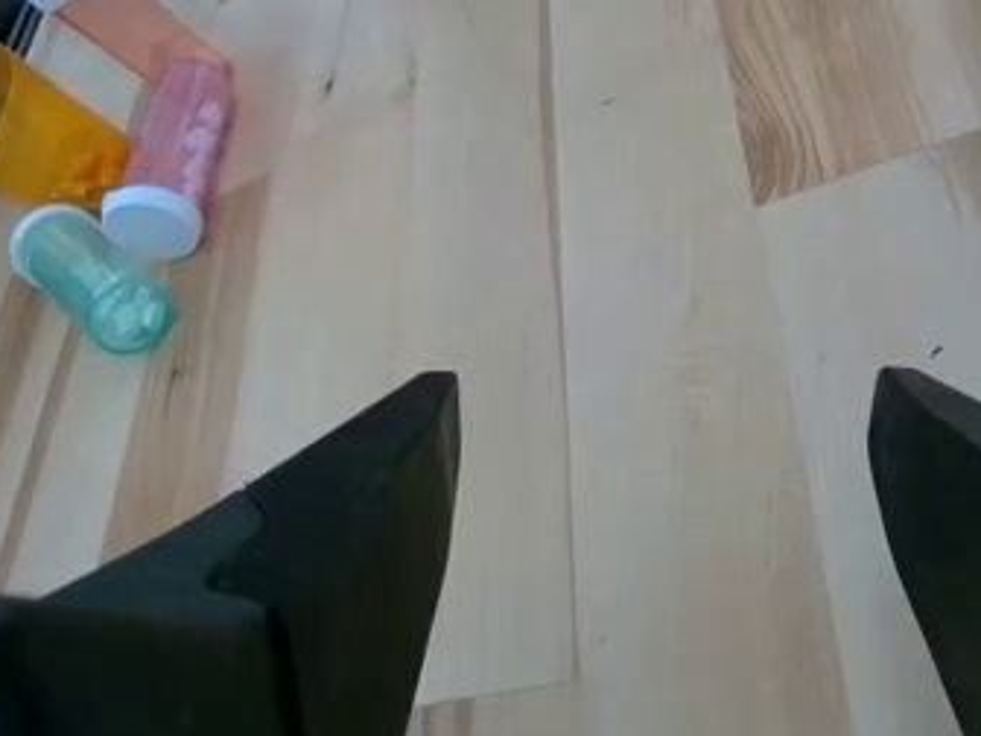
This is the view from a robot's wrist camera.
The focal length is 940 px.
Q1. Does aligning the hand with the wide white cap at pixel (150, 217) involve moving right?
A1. nope

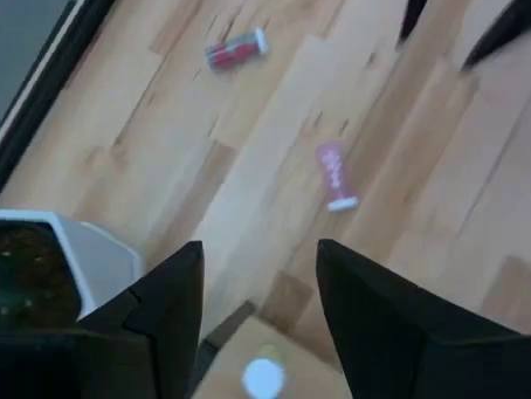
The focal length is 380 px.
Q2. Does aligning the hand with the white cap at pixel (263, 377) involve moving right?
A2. yep

